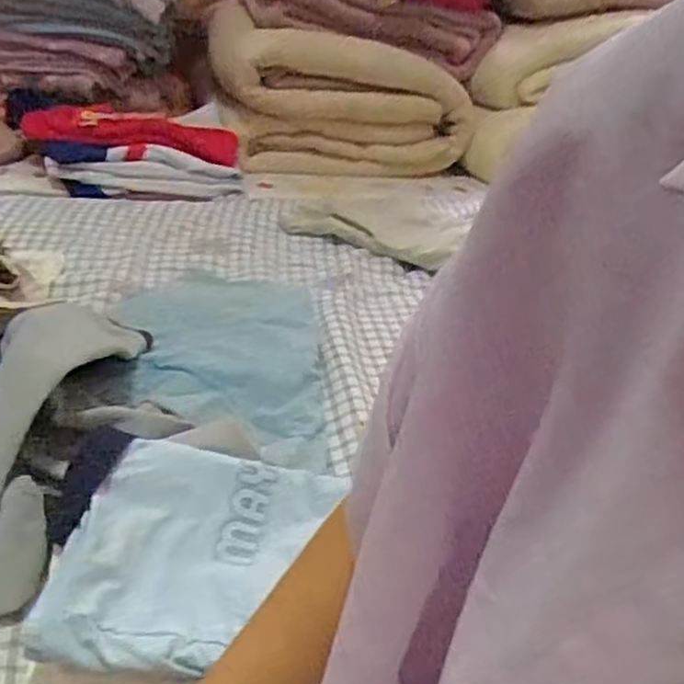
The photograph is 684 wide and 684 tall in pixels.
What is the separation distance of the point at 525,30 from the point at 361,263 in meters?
0.695

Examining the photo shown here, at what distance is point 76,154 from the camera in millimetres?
1250

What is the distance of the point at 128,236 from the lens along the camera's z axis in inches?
41.35

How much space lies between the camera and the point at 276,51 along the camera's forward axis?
4.536 ft

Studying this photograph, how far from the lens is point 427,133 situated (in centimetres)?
147.8

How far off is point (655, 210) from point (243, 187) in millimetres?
1157

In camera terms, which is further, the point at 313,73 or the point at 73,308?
the point at 313,73

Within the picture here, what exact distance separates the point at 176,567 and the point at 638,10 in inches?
57.33

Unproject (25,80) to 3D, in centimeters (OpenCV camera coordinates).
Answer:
(-64.3, -53.1, 145.4)

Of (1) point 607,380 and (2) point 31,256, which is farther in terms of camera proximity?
(2) point 31,256

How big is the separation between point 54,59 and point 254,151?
457mm

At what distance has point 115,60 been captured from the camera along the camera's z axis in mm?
1485

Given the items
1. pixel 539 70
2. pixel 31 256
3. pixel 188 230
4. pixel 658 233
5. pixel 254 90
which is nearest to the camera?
pixel 658 233

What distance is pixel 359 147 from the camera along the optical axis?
1434 mm

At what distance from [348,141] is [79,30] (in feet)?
1.889

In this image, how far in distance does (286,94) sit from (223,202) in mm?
283

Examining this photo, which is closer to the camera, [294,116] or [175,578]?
[175,578]

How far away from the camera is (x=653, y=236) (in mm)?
185

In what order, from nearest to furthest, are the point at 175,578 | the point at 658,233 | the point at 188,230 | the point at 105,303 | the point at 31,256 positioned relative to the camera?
1. the point at 658,233
2. the point at 175,578
3. the point at 105,303
4. the point at 31,256
5. the point at 188,230

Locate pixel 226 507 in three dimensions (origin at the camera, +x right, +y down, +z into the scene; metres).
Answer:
(-0.086, 0.124, 0.538)

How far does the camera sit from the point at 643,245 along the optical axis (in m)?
0.187

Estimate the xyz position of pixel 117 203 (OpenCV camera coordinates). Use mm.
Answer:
(-361, -222, 1153)

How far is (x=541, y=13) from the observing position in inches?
54.22
